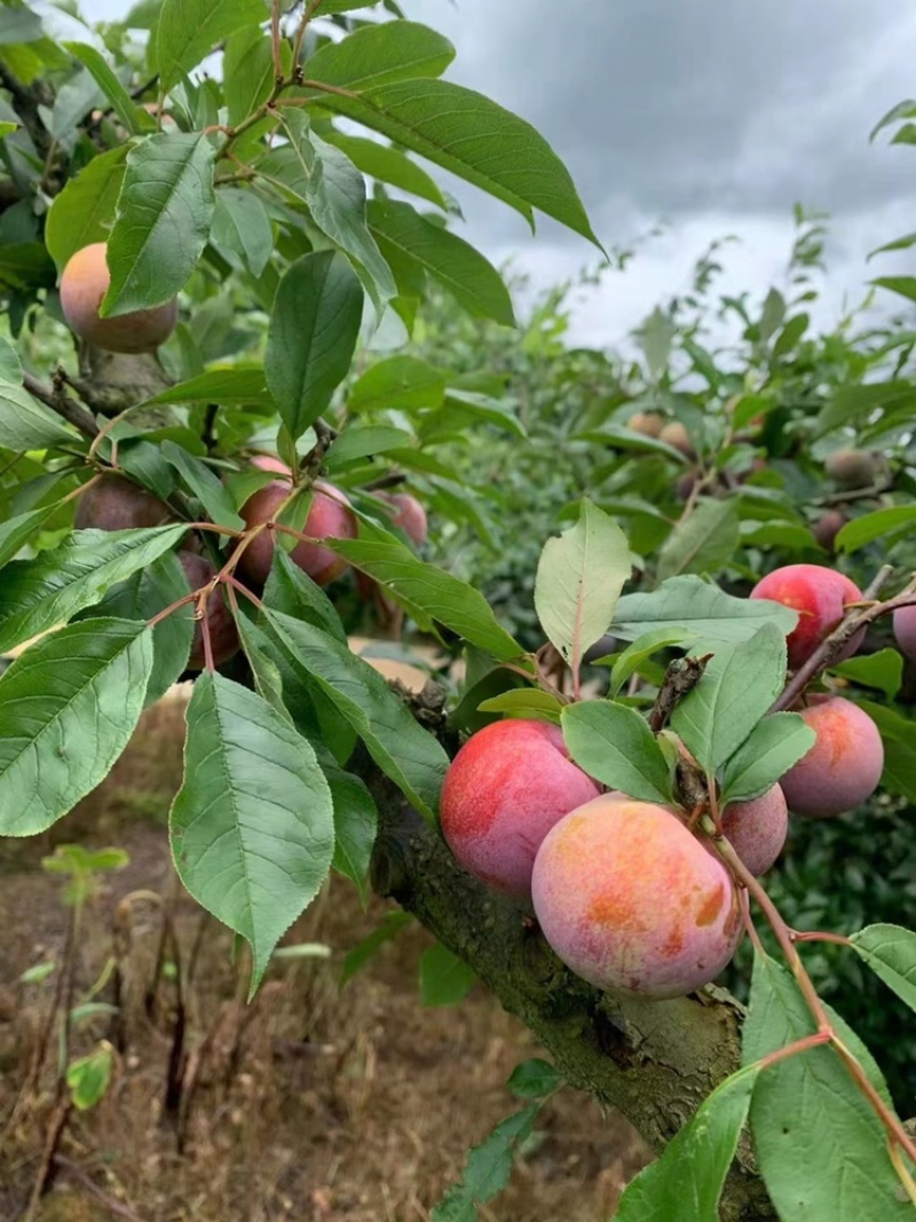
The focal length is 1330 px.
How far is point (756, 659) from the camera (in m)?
0.380
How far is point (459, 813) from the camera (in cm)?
39.5
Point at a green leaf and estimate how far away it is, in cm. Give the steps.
Pixel: (251, 817)
Opposite edges: (229, 679), (253, 992)
Size in pixels = √((253 - 229)² + (992 - 679)²) = 314 px
Actual size ≈ 8.3 cm
Depth = focal length × actual size / size in pixels = 1330 × 8.3 / 314 = 35.2 cm
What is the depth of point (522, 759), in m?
0.393
